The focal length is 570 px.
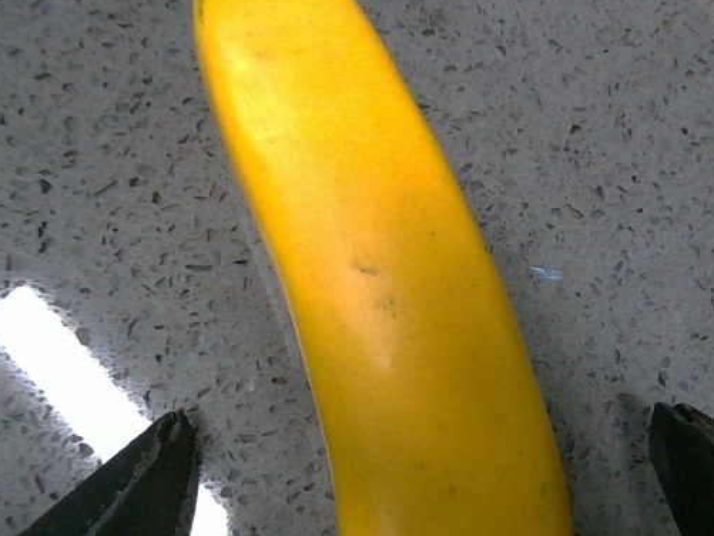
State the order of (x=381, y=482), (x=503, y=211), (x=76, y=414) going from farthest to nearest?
(x=503, y=211), (x=76, y=414), (x=381, y=482)

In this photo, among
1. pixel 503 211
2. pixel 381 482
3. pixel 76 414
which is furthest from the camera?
pixel 503 211

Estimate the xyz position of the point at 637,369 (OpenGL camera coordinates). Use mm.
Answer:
(59, -21, -117)

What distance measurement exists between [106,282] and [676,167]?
0.127 meters

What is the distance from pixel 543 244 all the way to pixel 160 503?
0.295 ft

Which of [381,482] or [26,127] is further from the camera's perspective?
[26,127]

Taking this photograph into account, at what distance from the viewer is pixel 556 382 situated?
0.114m

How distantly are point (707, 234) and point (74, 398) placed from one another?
13.7cm

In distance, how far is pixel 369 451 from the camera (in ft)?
0.254

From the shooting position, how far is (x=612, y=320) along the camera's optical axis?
120mm

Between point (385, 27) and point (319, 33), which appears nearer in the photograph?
point (319, 33)

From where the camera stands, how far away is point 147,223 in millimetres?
112

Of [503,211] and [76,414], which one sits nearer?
[76,414]

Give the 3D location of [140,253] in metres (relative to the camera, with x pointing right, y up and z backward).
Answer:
(-0.042, 0.003, -0.111)

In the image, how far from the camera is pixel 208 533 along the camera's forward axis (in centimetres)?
9.7

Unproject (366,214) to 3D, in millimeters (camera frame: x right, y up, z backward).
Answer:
(1, 8, -84)

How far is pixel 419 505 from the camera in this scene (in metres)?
0.074

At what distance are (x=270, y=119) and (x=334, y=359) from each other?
0.039 meters

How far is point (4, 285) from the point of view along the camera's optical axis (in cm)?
10.5

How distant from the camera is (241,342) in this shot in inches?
4.23

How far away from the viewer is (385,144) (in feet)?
0.293

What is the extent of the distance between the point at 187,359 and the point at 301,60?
5.7 cm

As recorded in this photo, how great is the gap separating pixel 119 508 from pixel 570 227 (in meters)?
0.102
